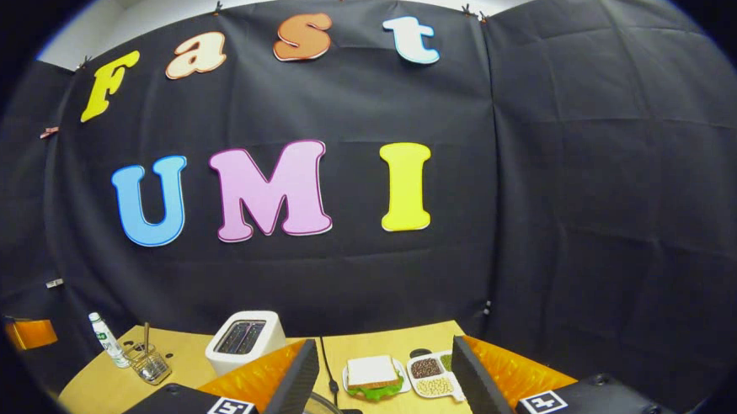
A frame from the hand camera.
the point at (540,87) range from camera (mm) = 728
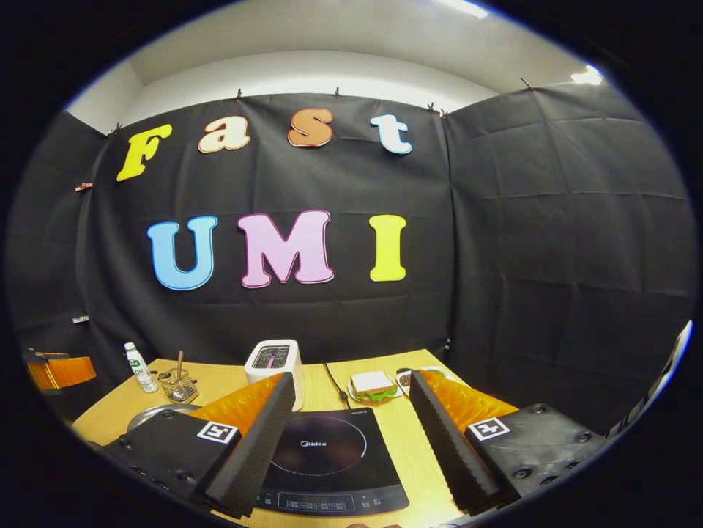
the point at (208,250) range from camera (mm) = 818
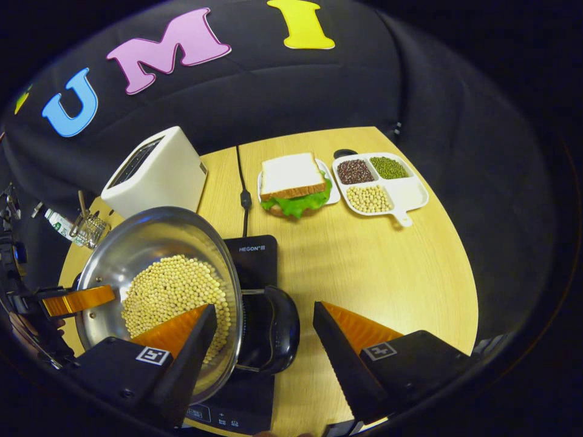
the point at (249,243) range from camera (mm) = 246
